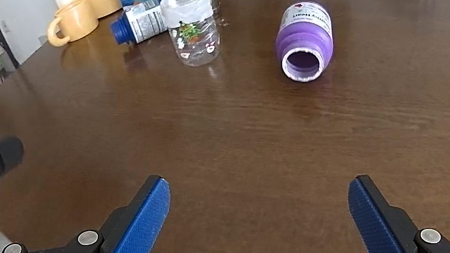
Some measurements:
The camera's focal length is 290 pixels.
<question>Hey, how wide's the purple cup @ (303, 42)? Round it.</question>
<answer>The purple cup @ (303, 42): about 6 centimeters.</answer>
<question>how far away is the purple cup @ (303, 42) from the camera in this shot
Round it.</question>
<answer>Around 28 centimeters.</answer>
